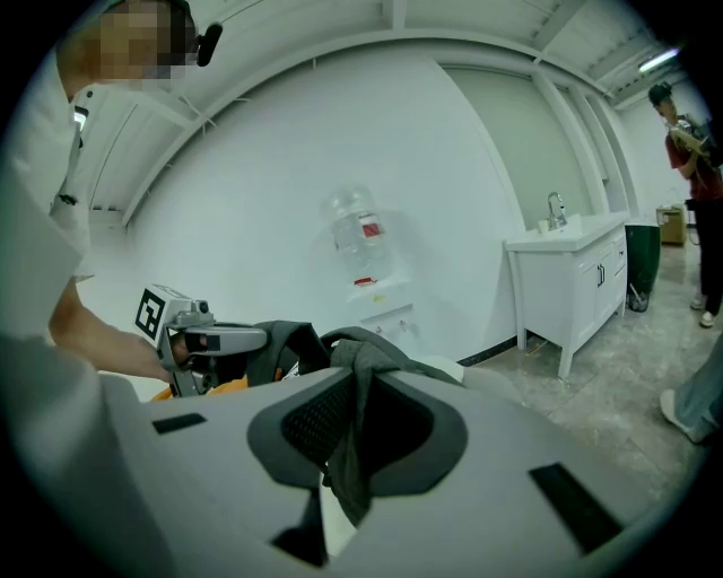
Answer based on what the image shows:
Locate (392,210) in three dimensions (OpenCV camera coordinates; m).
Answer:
(0.185, -0.441, 0.963)

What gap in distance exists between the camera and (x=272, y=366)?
0.179 metres

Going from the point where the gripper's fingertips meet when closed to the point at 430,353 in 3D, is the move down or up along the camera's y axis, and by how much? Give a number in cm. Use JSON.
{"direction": "down", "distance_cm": 44.5}

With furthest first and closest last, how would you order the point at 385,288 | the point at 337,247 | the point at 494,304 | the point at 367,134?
the point at 494,304
the point at 367,134
the point at 337,247
the point at 385,288

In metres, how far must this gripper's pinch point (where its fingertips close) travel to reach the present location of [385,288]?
0.617

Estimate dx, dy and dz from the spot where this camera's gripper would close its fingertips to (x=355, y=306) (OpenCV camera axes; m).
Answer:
(-0.022, 0.048, 0.627)

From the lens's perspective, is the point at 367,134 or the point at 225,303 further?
the point at 225,303

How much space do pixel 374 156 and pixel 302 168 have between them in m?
0.474

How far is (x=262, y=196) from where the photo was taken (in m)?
1.006

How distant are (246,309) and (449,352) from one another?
5.089ft

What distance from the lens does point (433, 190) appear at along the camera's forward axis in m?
0.916

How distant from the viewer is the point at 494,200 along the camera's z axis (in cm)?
88.1

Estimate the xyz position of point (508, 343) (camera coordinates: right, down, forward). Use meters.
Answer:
(1.154, 0.473, 1.039)

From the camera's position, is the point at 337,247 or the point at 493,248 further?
the point at 493,248

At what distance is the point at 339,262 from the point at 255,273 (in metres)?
0.632

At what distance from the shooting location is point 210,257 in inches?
44.39

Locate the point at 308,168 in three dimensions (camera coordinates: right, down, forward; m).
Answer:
(-0.344, -0.748, 0.951)

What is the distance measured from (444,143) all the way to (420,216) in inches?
21.41

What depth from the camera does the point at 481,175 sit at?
860 mm

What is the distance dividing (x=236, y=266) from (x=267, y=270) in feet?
0.965

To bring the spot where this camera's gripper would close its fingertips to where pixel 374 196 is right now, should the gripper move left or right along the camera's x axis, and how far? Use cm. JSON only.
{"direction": "right", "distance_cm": 8.4}

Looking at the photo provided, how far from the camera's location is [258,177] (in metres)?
0.983

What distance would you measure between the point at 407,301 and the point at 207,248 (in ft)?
5.235

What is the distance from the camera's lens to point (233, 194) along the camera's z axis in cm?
102.0

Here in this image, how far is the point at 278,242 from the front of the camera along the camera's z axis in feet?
3.442

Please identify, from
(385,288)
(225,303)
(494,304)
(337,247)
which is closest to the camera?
(385,288)

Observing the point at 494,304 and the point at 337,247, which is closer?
the point at 337,247
